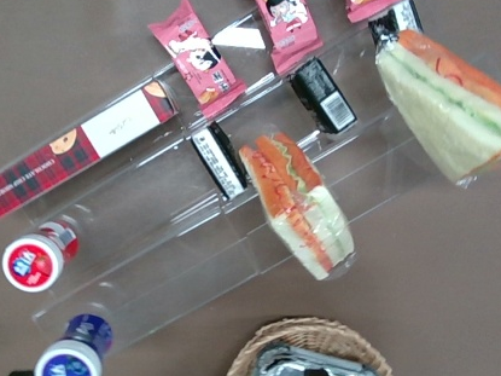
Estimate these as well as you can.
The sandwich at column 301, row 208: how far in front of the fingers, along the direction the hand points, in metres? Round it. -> 0.21
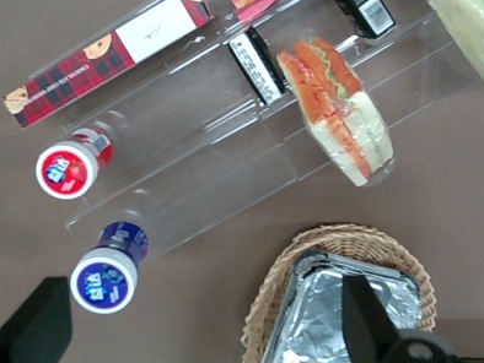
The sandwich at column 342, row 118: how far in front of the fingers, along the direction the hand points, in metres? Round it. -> 0.21
